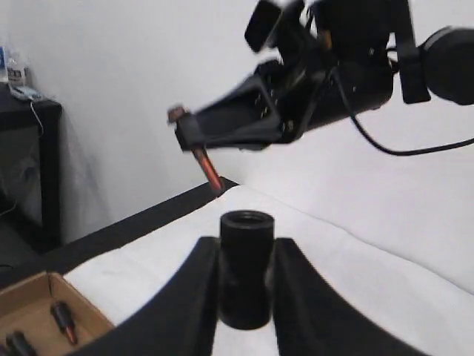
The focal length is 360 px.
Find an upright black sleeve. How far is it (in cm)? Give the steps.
Location: (247, 285)
Opposite edges: (243, 329), (248, 210)
Span in the image = √((248 - 243)² + (329 - 210)²) = 119 px
Physical span ≈ 3.4 cm
Depth = focal length × physical span / span in the image = 360 × 3.4 / 119 = 10.3 cm
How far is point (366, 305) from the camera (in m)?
0.598
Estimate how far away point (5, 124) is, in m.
1.195
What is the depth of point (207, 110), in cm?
28.2
